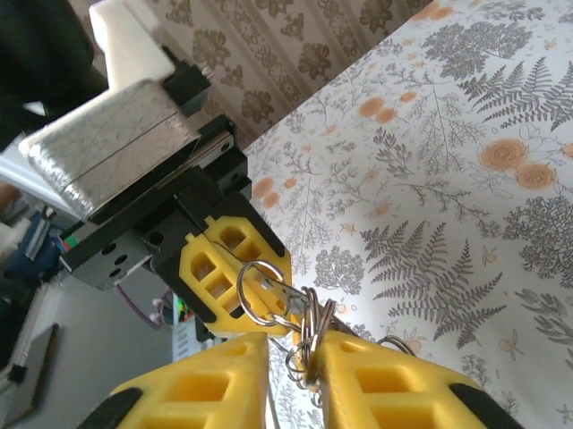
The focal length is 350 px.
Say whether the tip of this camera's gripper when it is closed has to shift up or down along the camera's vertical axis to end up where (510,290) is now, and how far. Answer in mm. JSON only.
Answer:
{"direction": "down", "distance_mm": 25}

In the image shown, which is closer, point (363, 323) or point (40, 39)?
point (40, 39)

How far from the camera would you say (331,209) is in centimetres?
44.0

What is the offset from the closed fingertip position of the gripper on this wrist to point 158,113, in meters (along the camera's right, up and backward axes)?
(-0.039, 0.065, -0.007)

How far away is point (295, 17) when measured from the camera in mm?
616

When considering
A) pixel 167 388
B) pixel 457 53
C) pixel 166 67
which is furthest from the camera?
pixel 457 53

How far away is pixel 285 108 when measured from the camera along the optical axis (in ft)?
2.349

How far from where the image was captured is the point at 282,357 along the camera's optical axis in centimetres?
35.8

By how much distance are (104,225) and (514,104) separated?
41.1 cm

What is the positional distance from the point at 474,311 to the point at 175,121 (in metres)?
0.277

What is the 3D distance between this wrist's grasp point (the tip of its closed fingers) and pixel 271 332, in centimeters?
6.6

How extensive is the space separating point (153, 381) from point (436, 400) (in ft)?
0.170

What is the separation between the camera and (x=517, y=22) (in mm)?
440

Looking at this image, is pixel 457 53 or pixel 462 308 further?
pixel 457 53

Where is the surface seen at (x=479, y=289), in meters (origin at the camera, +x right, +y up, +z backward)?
(0.158, -0.062, -0.289)

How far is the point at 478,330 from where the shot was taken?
0.272 metres

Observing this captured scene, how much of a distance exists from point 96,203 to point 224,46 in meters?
0.603

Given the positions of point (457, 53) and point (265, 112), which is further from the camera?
point (265, 112)

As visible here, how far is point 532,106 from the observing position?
35.9 cm

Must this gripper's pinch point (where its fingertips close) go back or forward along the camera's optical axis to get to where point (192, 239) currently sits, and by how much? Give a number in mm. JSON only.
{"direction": "forward", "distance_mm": 60}

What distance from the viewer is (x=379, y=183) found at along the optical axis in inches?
16.51

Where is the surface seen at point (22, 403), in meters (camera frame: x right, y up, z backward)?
(-0.444, -0.316, -0.577)

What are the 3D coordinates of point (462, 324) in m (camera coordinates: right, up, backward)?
(0.140, -0.090, -0.281)

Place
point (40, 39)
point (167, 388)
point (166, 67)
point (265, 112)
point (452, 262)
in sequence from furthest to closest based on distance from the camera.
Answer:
point (265, 112)
point (452, 262)
point (40, 39)
point (166, 67)
point (167, 388)

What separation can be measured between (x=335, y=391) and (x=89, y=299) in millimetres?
743

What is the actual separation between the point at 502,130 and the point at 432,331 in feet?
0.734

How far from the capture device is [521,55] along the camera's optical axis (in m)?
0.405
